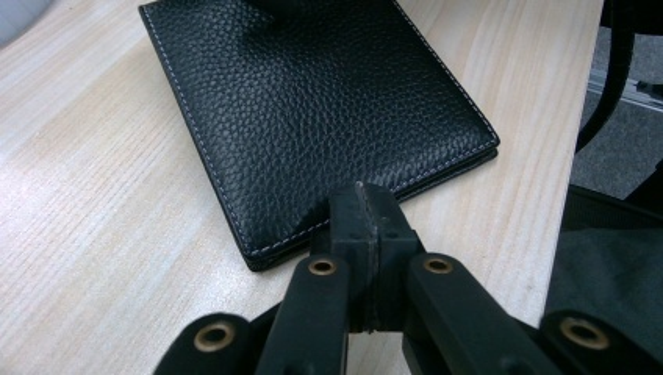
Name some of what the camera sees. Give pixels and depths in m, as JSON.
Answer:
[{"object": "black leather wallet", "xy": [313, 110], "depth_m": 0.109}]

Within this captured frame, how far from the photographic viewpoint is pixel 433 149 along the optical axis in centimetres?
12.3

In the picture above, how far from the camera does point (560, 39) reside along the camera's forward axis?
170mm

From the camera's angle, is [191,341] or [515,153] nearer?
[191,341]

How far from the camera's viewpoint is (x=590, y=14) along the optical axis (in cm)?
17.9

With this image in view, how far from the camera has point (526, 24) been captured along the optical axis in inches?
6.92

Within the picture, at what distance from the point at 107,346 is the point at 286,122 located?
0.284 feet

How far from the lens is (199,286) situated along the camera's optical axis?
4.32 inches

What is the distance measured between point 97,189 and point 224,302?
0.068 m

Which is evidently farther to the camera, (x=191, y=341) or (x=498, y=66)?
(x=498, y=66)

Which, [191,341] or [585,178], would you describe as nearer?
[191,341]

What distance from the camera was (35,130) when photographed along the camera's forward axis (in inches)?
5.55

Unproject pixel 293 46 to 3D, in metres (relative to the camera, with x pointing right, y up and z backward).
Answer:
(-0.014, 0.053, -0.126)

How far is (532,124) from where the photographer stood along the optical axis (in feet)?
0.470

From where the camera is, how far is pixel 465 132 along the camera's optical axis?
12.6 centimetres

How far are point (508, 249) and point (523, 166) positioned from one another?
1.45 inches

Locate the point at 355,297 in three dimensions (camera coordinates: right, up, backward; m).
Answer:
(0.005, -0.024, -0.074)

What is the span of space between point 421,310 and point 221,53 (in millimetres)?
106
